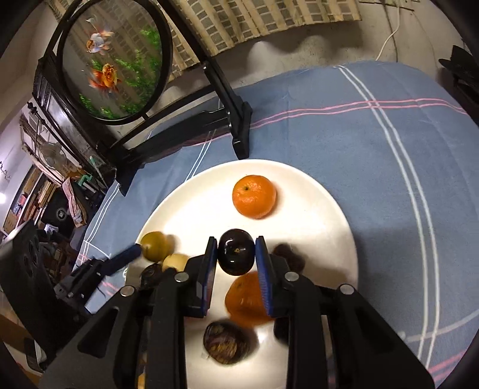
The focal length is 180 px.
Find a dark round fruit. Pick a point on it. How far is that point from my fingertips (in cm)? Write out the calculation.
Where the fingertips would meet: at (238, 246), depth ≈ 12.9 cm
Dark round fruit: at (236, 256), depth ≈ 11.3 cm
Ahead = object depth - fingertip depth = 11.3 - 12.9 = -1.6 cm
Right of the fingertips ≈ -0.2 cm
Down from the fingertips ≈ 0.2 cm
Straight-line distance = √(ahead² + right² + down²) = √((-1.6)² + (-0.2)² + 0.2²) = 1.6 cm
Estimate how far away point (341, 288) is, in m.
0.063
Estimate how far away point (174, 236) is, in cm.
23.1
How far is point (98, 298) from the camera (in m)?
0.236
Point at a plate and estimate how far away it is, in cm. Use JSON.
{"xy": [323, 221], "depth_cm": 14.1}
